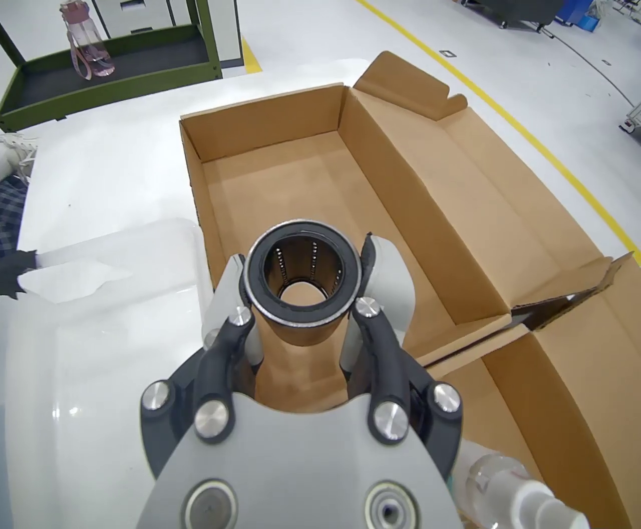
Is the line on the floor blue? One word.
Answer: No
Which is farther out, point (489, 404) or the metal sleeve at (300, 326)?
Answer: point (489, 404)
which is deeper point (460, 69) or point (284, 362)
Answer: point (460, 69)
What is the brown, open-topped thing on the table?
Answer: A cardboard box
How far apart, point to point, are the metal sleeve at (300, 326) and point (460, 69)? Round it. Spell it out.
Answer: two hundred forty-five centimetres
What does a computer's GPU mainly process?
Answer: Graphics and parallel computations
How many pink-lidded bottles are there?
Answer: There is one pink-lidded bottle.
